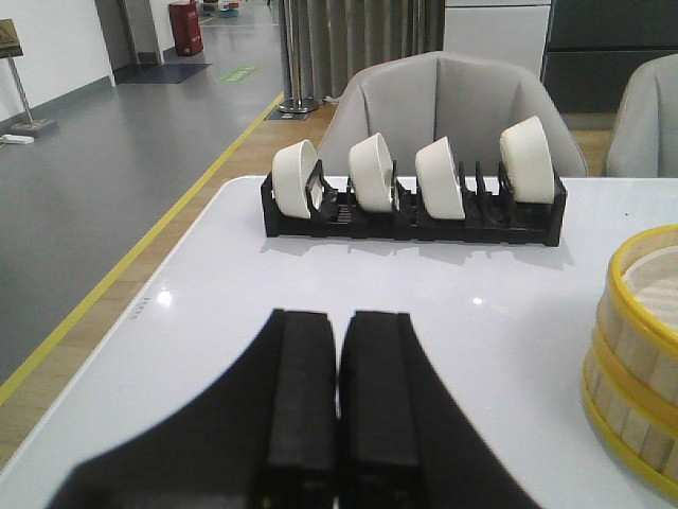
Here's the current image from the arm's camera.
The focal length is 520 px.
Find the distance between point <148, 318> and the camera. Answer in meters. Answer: 0.597 m
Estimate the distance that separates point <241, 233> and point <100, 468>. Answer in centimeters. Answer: 70.8 cm
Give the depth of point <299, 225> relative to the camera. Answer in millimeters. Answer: 742 mm
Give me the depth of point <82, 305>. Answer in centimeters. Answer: 199.9 cm
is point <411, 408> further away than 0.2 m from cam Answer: no
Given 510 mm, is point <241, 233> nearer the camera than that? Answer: no
